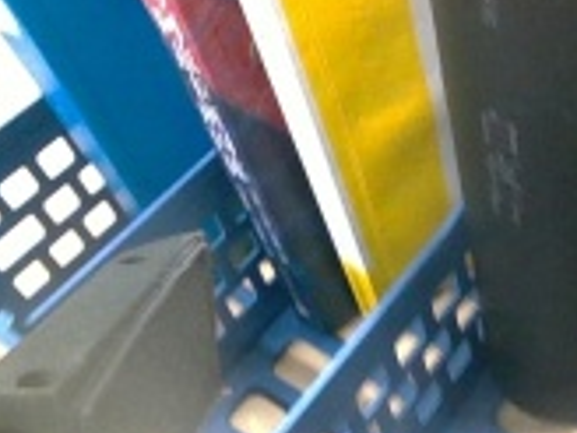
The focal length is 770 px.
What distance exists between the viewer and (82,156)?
0.314 meters

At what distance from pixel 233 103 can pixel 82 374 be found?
15.3 centimetres

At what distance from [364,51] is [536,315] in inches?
3.34

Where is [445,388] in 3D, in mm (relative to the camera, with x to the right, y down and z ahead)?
(51, 56, 242)

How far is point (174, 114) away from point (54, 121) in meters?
0.049

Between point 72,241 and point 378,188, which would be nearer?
point 378,188

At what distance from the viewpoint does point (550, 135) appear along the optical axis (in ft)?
0.484

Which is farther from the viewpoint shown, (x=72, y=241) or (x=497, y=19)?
(x=72, y=241)

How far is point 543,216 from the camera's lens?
6.59 inches

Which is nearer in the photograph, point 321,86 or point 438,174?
point 321,86

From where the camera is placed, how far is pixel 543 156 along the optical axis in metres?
0.153

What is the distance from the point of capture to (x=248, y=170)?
0.234 meters

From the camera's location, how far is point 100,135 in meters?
0.272

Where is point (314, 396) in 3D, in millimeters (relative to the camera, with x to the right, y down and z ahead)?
(7, 42, 182)

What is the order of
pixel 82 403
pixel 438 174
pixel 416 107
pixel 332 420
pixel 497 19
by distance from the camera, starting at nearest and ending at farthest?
pixel 82 403 < pixel 497 19 < pixel 332 420 < pixel 416 107 < pixel 438 174

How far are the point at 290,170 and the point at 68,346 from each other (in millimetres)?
168

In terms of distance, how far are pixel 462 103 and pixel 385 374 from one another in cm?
8.4

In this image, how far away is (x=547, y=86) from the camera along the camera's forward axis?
13.9cm

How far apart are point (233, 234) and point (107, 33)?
0.076 meters

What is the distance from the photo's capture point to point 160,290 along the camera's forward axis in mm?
88

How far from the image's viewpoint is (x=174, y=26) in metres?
0.202

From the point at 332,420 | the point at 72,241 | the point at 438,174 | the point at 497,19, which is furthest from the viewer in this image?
the point at 72,241

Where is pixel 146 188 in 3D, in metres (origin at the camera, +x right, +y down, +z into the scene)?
(-0.049, -0.010, 0.290)
